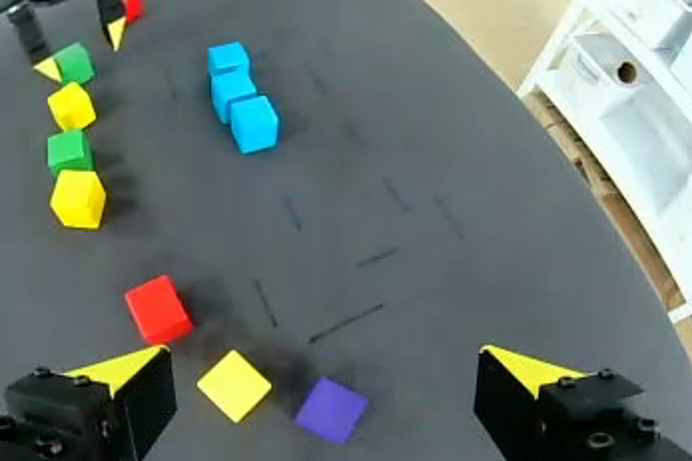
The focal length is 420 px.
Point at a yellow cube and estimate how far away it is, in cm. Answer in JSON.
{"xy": [232, 384], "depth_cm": 21.2}
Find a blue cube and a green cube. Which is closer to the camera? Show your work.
Blue cube: pixel (254, 118), depth ~ 31.3 cm
Green cube: pixel (68, 148), depth ~ 26.8 cm
Compare the depths: 26.8 < 31.3
Closer to the camera: green cube
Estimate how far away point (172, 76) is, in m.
0.362
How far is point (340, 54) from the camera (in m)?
0.417
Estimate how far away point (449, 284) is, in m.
0.303
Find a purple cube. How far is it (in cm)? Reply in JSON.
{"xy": [334, 408], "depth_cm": 21.5}
